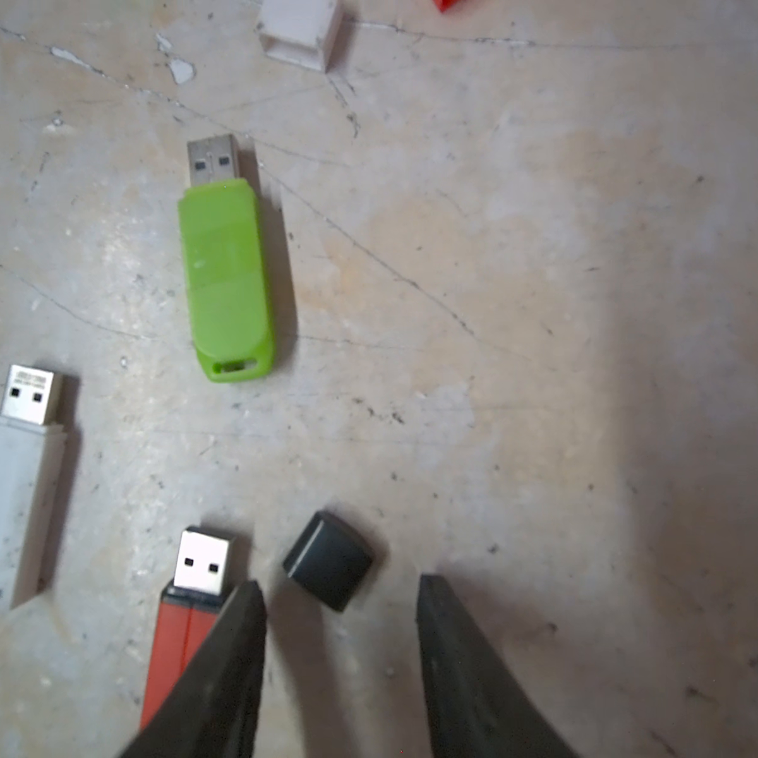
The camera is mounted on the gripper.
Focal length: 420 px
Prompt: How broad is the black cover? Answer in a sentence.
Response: The real-world width of the black cover is close to 1.8 centimeters.

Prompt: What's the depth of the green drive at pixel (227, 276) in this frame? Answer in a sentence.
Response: From the lens, the green drive at pixel (227, 276) is about 9.9 centimeters away.

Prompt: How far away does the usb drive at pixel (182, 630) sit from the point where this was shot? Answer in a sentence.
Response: The usb drive at pixel (182, 630) appears at a camera distance of 9.8 centimeters.

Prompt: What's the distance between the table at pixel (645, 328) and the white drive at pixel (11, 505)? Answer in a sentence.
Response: From the table to the white drive at pixel (11, 505) it is 15.7 centimeters.

